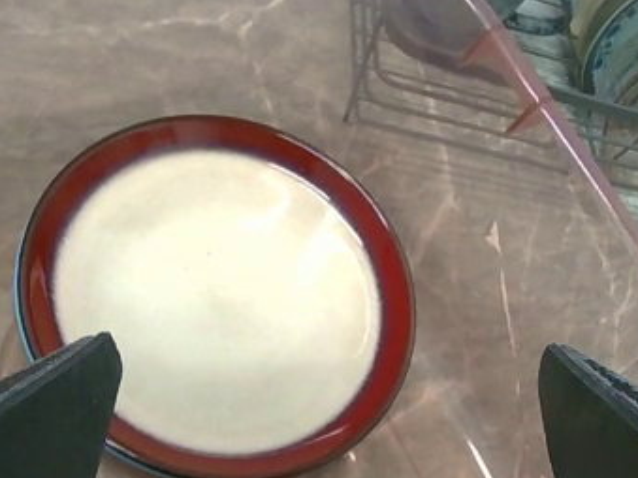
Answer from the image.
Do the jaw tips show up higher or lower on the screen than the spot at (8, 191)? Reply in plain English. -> The jaw tips are lower in the shot.
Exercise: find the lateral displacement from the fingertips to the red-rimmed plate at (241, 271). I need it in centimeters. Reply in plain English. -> Relative to the jaws, the side-to-side position of the red-rimmed plate at (241, 271) is 5.6 cm to the left.
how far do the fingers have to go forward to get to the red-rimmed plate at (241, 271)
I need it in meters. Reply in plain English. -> The forward distance from the fingertips along the tool axis to the red-rimmed plate at (241, 271) is 0.165 m.
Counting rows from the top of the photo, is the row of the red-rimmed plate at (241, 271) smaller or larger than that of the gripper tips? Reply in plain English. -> The row number is smaller for the red-rimmed plate at (241, 271).
